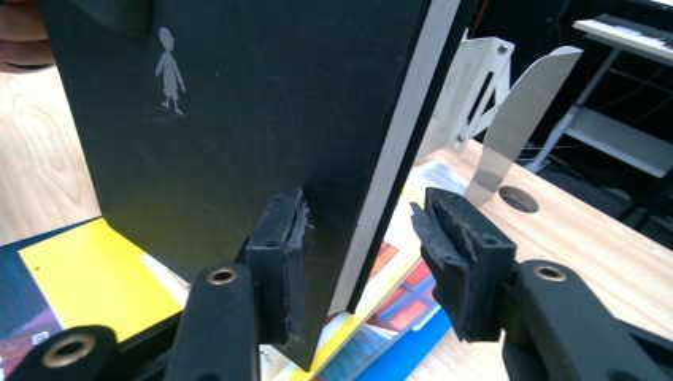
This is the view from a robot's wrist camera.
Q: If I'm looking through this camera, how far away is the book at pixel (238, 119)?
A. 40 millimetres
B. 113 millimetres
C. 67 millimetres
A: B
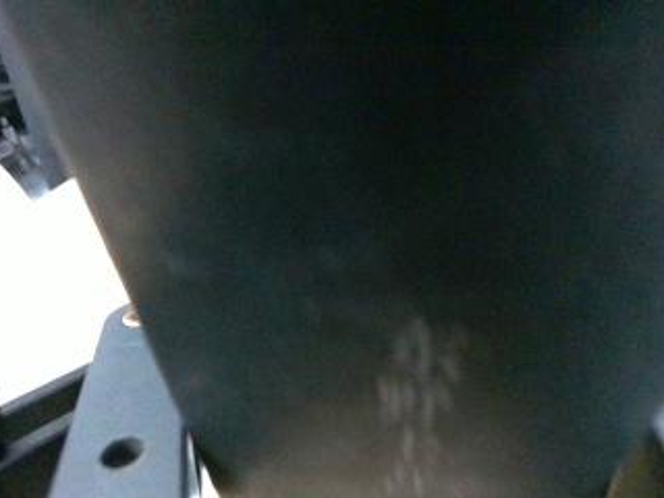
Q: If I'm looking through this camera, how far away is point (32, 285)?
A. 194 millimetres
B. 272 millimetres
A: B
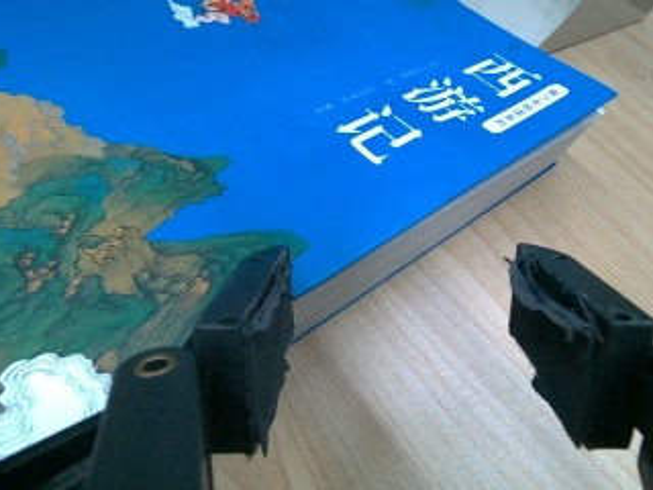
Q: If I'm looking through this camera, how far away is the cover at pixel (188, 123)?
A. 773 millimetres
B. 443 millimetres
C. 146 millimetres
D. 254 millimetres
A: C
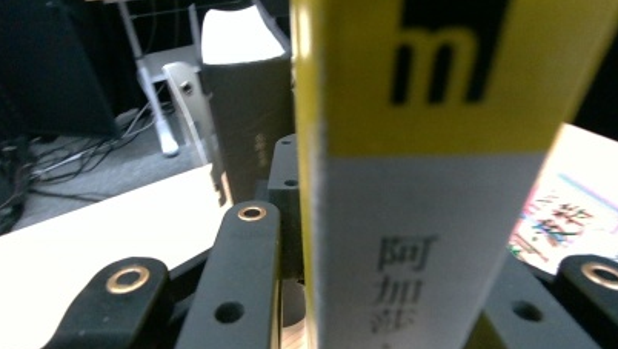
Q: If I'm looking through this camera, how far away is the dark book at pixel (242, 102)?
A. 73 millimetres
B. 144 millimetres
C. 286 millimetres
D. 37 millimetres
A: B
